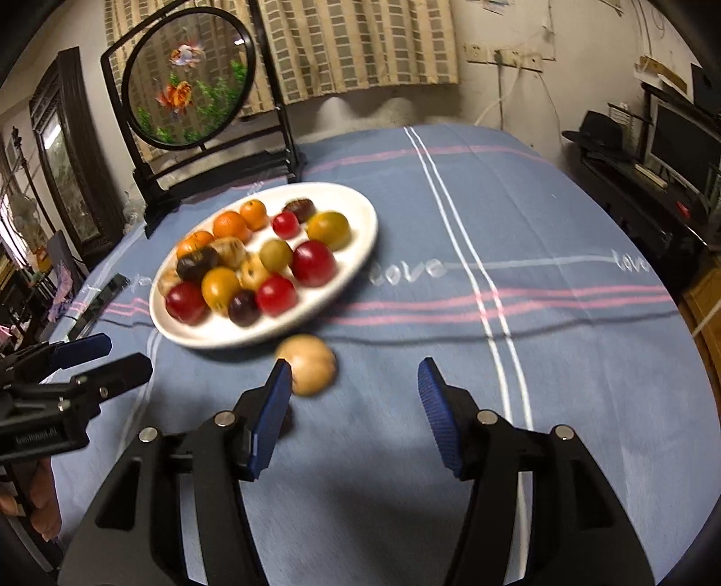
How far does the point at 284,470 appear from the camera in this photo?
139 mm

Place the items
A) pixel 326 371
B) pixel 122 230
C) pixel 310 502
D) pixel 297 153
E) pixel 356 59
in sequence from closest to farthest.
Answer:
1. pixel 310 502
2. pixel 326 371
3. pixel 297 153
4. pixel 356 59
5. pixel 122 230

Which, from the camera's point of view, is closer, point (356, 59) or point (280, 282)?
point (280, 282)

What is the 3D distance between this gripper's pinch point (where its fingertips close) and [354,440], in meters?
0.053

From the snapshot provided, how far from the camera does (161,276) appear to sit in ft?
0.790

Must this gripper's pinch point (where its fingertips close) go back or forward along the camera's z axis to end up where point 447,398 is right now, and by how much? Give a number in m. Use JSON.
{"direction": "back", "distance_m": 0.041}

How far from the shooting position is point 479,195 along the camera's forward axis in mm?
290

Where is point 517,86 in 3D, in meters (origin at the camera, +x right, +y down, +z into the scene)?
(0.631, -0.817, 0.717)

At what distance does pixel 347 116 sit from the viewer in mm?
921

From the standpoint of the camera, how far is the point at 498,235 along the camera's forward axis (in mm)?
238

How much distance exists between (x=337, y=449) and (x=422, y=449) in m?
0.049

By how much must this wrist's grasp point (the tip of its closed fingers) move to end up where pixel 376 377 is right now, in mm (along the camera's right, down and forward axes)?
(12, 17, 44)

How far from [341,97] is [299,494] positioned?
1.135 metres

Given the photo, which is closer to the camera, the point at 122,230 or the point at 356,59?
the point at 356,59

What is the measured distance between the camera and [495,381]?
152 mm

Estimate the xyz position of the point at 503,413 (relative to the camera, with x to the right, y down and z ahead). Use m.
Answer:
(0.087, 0.071, 0.138)

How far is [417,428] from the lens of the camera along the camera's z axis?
0.146 m

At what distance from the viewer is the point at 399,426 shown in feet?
0.487

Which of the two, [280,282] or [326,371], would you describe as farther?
[280,282]

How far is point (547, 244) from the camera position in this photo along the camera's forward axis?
0.704 ft

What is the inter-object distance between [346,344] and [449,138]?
0.446 meters

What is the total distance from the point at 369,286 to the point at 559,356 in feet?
0.522

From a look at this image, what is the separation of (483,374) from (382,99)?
1.055 m

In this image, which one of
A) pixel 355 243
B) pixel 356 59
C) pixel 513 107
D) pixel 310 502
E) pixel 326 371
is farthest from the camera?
pixel 513 107

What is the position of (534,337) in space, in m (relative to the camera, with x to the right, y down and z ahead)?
(0.123, 0.030, 0.161)

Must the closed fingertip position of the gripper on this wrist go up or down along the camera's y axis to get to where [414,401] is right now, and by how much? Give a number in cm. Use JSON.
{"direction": "down", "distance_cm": 2.8}

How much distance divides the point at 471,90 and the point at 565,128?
1.546ft
